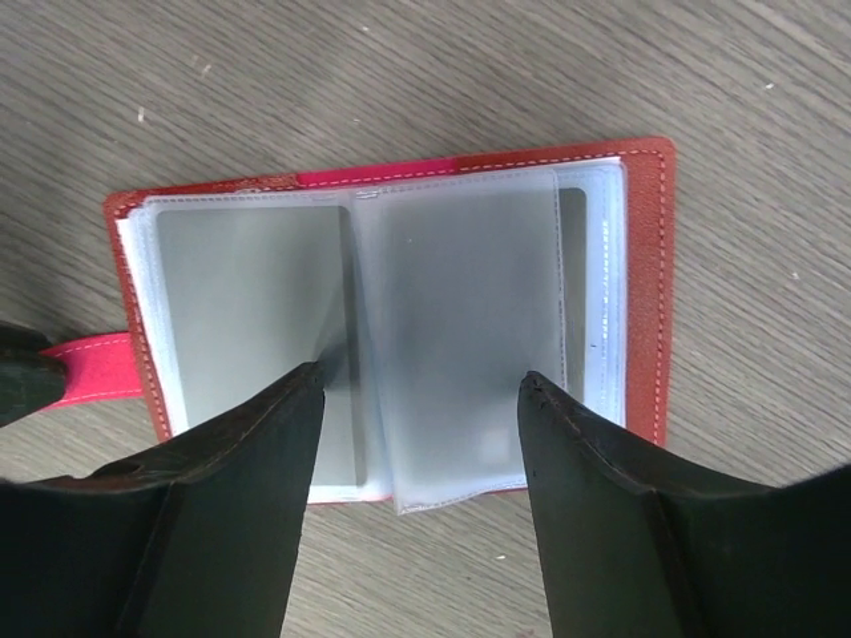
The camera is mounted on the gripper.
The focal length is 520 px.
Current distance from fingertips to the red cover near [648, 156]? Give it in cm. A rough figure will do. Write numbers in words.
nine centimetres
